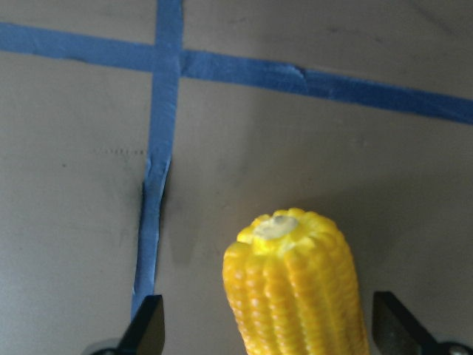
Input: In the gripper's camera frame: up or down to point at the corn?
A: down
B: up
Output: B
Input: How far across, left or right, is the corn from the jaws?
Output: Right by 0.5cm.
